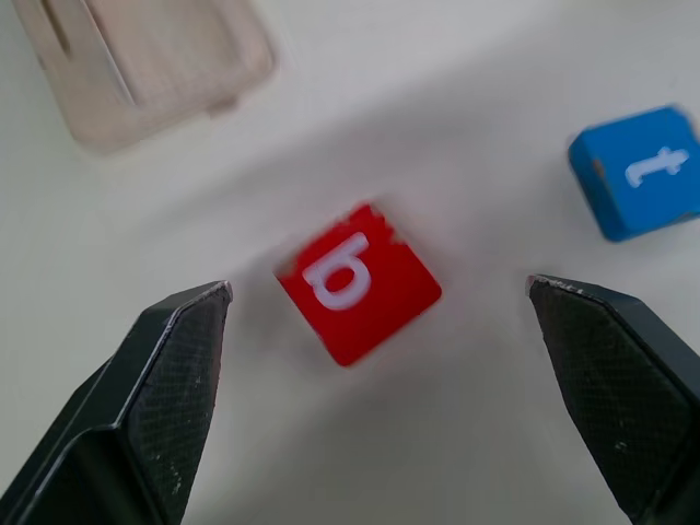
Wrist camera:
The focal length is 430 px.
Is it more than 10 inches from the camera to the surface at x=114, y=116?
No
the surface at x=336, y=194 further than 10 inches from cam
No
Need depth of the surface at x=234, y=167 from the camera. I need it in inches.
About 4.9 inches
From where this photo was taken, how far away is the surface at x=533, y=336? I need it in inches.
About 4.2 inches
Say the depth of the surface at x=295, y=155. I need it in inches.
About 4.9 inches
